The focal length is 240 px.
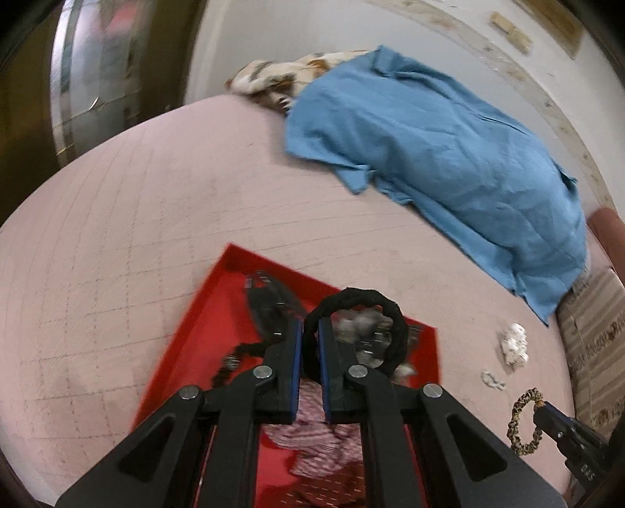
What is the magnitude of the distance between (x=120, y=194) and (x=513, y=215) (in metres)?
0.757

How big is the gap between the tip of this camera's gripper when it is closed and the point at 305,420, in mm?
69

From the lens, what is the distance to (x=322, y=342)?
3.83 inches

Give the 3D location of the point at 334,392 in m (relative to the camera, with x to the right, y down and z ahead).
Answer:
(0.008, 0.044, 0.072)

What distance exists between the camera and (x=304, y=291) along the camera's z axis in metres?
0.225

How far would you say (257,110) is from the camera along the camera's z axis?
502mm

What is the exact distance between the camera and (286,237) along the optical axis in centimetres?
28.7

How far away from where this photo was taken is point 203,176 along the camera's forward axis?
306mm

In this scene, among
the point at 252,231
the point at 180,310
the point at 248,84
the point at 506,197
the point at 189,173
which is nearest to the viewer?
the point at 180,310

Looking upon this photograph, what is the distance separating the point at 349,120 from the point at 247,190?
27.6 cm

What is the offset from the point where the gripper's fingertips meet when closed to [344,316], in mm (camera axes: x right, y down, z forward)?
(28, 9, 59)

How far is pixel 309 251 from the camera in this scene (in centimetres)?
28.7

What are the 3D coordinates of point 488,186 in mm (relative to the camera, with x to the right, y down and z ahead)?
(398, -170, 409)

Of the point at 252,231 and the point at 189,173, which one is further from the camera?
the point at 189,173

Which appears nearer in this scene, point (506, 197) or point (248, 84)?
point (506, 197)

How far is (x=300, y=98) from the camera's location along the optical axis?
43.6 cm

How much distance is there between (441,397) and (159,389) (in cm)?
16.4

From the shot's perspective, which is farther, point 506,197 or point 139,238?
point 506,197

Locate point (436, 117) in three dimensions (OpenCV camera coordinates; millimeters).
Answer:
(306, -355, 449)

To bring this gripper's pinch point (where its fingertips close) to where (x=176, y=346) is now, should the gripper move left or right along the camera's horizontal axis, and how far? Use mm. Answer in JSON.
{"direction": "left", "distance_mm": 95}

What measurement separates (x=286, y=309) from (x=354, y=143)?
1.283 ft

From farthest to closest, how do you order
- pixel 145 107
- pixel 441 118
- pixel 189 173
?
pixel 145 107 → pixel 441 118 → pixel 189 173

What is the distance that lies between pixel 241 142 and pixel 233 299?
325 mm

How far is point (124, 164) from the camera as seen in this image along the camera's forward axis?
267 mm

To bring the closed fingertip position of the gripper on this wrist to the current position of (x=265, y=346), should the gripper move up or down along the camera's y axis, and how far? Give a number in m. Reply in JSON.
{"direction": "down", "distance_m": 0.027}

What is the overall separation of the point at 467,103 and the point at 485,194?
0.360m

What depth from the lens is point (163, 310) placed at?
6.95 inches
